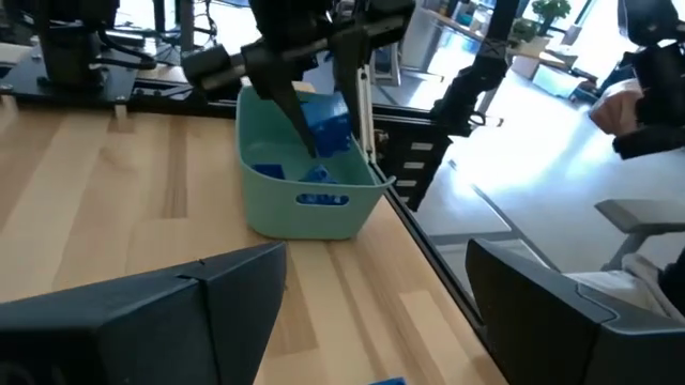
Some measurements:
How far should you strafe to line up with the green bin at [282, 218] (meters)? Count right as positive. -0.068
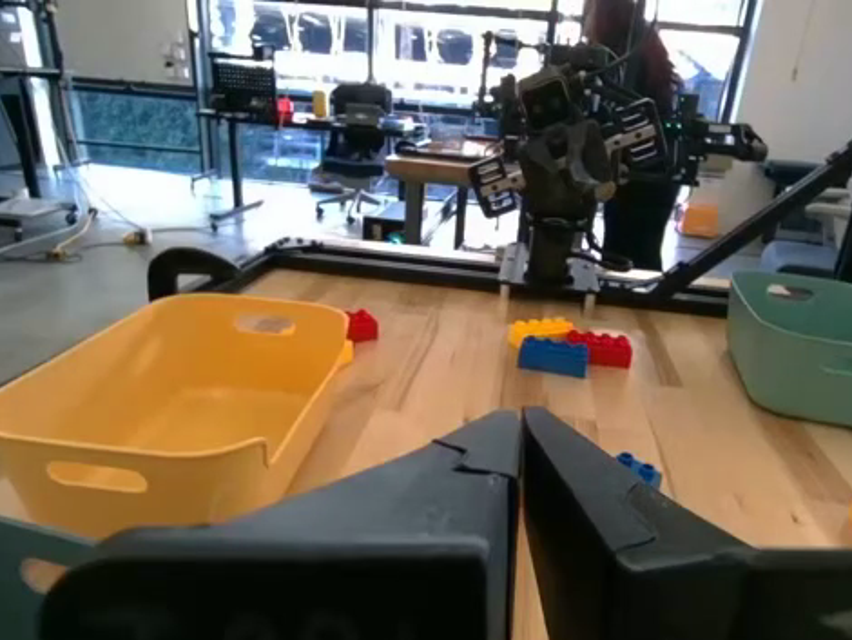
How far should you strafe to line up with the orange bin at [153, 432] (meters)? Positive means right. -0.225
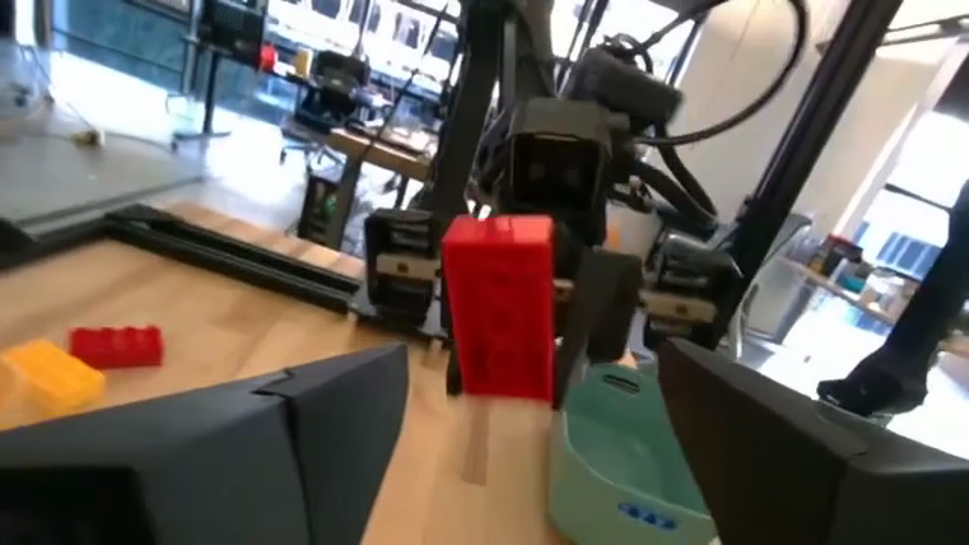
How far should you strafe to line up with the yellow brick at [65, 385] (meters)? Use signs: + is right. -0.314
